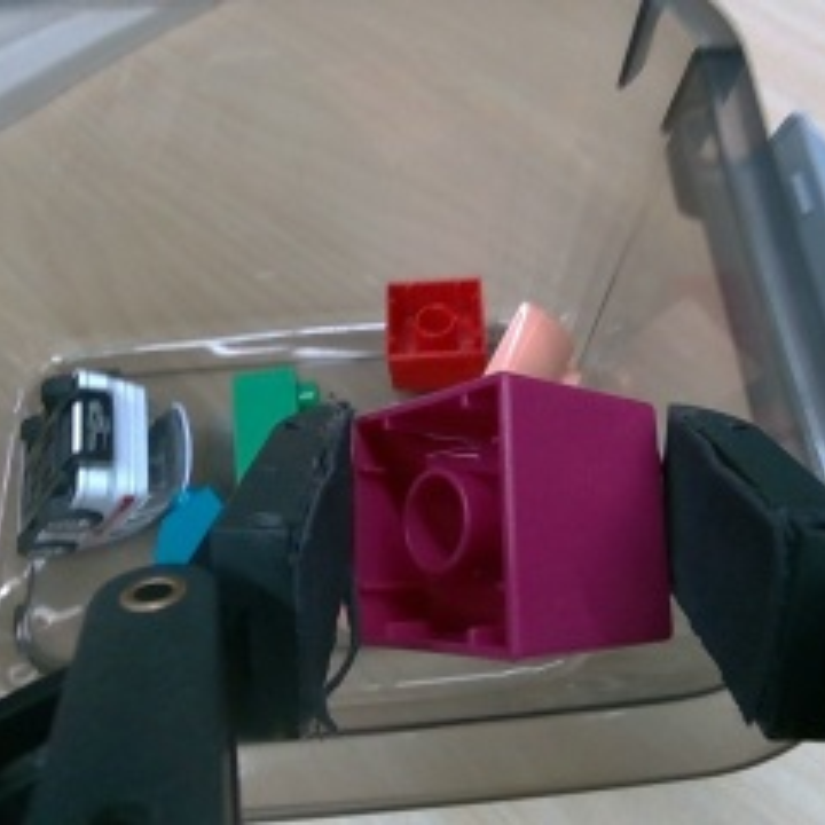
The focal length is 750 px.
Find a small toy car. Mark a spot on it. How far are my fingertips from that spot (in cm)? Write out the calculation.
Where the fingertips would meet: at (504, 455), depth ≈ 11.2 cm
Small toy car: at (111, 462), depth ≈ 20.2 cm
Ahead = object depth - fingertip depth = 20.2 - 11.2 = 9.0 cm
Right of the fingertips ≈ -9.9 cm
Down from the fingertips ≈ 0.7 cm
Straight-line distance = √(ahead² + right² + down²) = √(9.0² + (-9.9)² + 0.7²) = 13.4 cm
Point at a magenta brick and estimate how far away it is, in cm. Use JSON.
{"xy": [510, 503], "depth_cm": 8.2}
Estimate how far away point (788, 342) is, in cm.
12.3
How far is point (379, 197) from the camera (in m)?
0.30
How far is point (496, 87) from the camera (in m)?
0.32
